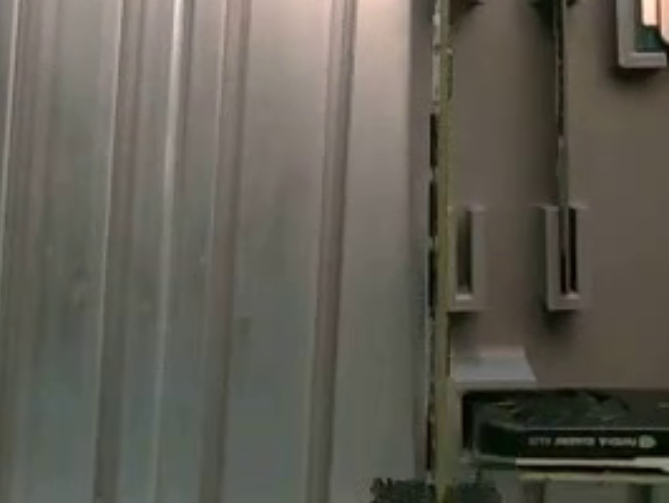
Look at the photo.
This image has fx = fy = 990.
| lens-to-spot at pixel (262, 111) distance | 14.6 in |
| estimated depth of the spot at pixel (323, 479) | 14.9 in |
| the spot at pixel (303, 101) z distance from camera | 14.6 in |
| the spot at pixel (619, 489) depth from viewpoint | 14.8 in |
